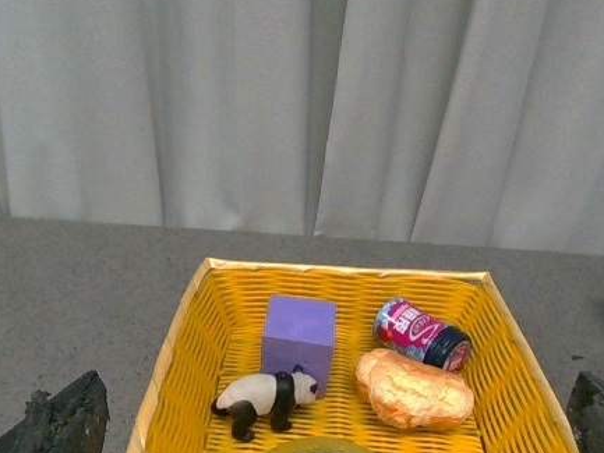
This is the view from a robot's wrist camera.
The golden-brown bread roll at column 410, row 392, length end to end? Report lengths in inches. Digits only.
3.6
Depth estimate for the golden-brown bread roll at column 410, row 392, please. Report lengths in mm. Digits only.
425
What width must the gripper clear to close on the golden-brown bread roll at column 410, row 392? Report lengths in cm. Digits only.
5.3
